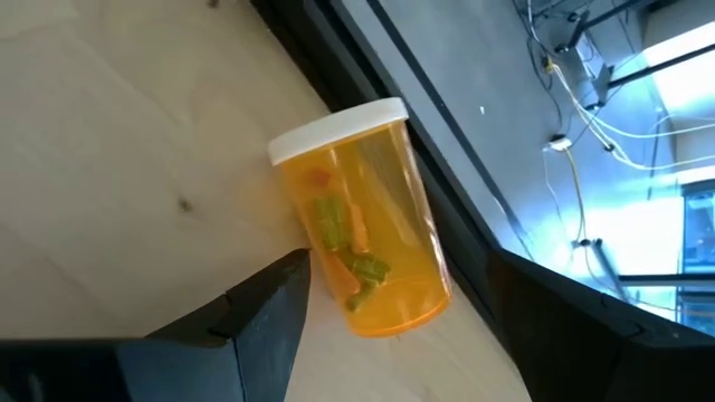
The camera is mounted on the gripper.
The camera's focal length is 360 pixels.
the orange medicine bottle aperture needed: 0.040 m
the orange medicine bottle observed depth: 0.112 m
physical length of the orange medicine bottle: 0.069 m
